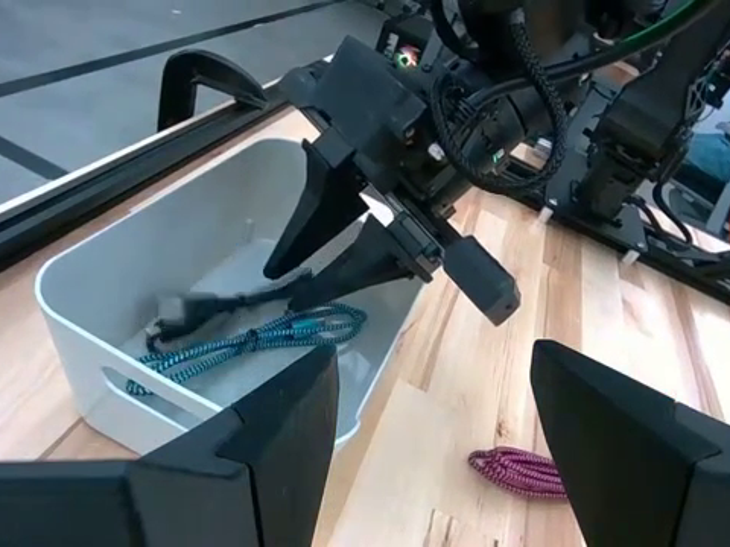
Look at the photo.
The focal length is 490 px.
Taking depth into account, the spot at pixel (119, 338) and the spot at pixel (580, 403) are 24.2 centimeters apart.
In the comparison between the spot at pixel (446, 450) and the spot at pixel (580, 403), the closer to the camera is the spot at pixel (580, 403).
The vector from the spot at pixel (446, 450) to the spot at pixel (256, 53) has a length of 282.2 centimeters.
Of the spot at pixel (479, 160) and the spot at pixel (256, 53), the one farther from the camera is the spot at pixel (256, 53).
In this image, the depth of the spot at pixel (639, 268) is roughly 53.3 centimeters.
